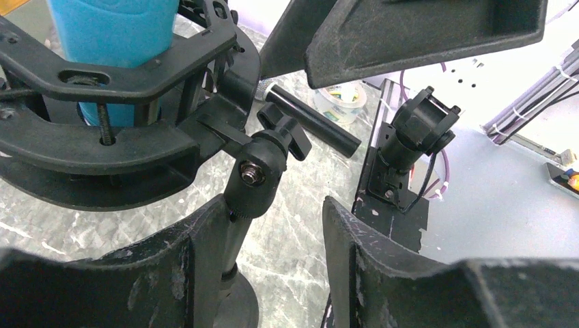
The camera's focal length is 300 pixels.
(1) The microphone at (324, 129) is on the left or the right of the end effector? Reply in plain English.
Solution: The lateral correction needed for the microphone at (324, 129) is to the right.
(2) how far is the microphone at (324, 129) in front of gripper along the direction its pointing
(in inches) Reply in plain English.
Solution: The microphone at (324, 129) lies ahead of the gripper tips, along the gripper axis, by 11.7 inches.
